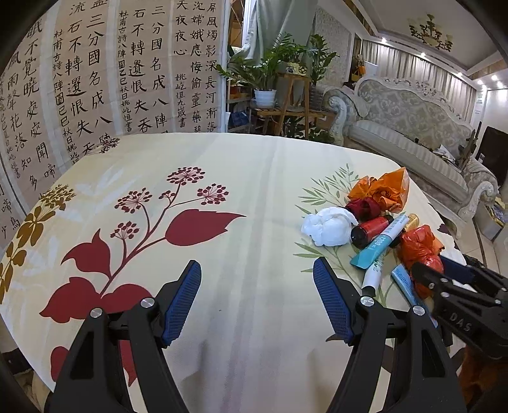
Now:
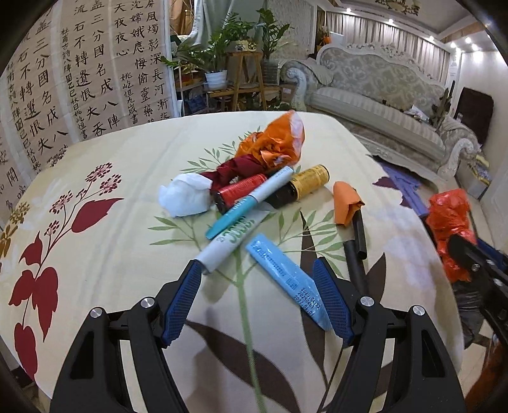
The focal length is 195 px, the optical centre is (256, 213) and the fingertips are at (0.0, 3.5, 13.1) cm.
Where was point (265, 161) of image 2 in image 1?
[387, 206]
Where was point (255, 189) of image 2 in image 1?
[385, 229]
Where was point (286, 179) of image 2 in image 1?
[405, 224]
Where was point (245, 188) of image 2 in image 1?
[376, 227]
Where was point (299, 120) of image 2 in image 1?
[407, 176]
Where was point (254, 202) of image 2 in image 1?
[390, 240]
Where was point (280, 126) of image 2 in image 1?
[394, 178]
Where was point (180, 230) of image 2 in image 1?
[327, 259]
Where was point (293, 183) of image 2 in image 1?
[405, 227]
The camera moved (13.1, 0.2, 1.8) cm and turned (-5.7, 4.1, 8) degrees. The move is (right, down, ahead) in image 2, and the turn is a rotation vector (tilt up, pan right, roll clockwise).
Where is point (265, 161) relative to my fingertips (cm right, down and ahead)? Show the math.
Match in image 1: (387, 206)
Lens distortion: too large to triangulate
Depth by eye: about 19.0 cm
Right of the camera = (x - centre x) * depth / focal length = (265 - 256) * 19.0 / 195 = 0.9 cm
Down from the camera = (y - centre y) * depth / focal length = (161 - 213) * 19.0 / 195 = -5.1 cm
Offset = (right, down, depth) - fingertips = (0.9, -5.1, 19.0) - (0.0, 3.5, 13.1) = (0.9, -8.6, 5.9) cm
If I closed now, would that point be between the fingertips? no
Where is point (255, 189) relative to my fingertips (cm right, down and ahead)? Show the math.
Match in image 1: (385, 229)
Lens distortion: too large to triangulate
Depth by eye: about 17.8 cm
Right of the camera = (x - centre x) * depth / focal length = (255 - 256) * 17.8 / 195 = -0.1 cm
Down from the camera = (y - centre y) * depth / focal length = (189 - 213) * 17.8 / 195 = -2.2 cm
Offset = (right, down, depth) - fingertips = (-0.1, -2.2, 17.8) - (0.0, 3.5, 13.1) = (-0.1, -5.7, 4.7) cm
If I closed now, would that point be between the fingertips? no
